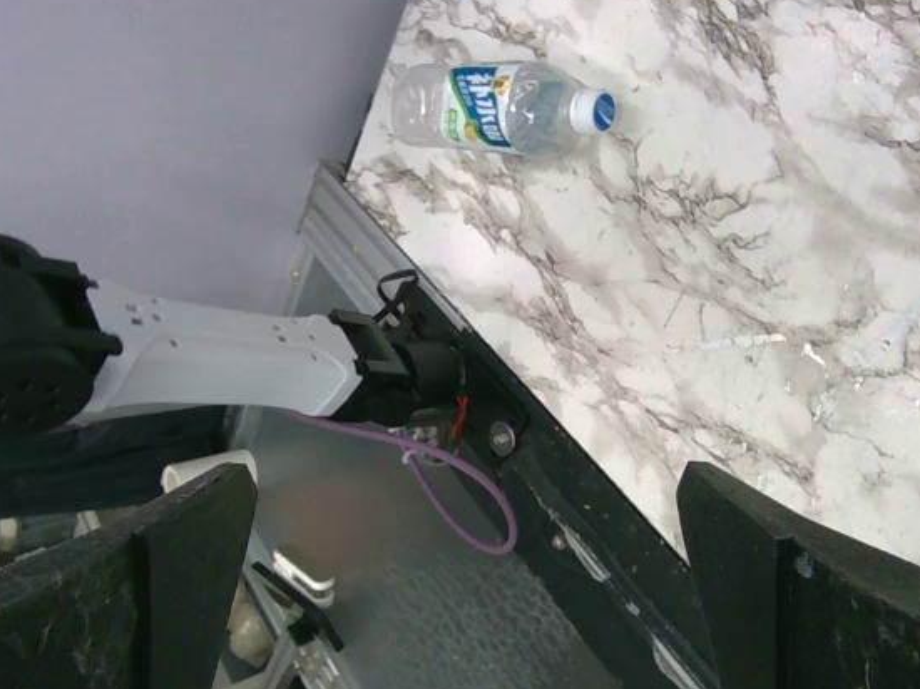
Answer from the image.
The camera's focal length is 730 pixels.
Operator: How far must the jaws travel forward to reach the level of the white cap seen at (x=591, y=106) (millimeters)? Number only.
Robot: 372
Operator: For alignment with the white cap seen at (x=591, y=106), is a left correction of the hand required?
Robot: Nope
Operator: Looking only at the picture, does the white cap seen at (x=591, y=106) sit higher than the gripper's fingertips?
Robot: Yep
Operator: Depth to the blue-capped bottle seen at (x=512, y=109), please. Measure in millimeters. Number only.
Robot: 510
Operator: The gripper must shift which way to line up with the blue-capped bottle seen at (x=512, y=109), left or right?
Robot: right
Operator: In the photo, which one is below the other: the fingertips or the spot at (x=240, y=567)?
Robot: The spot at (x=240, y=567)
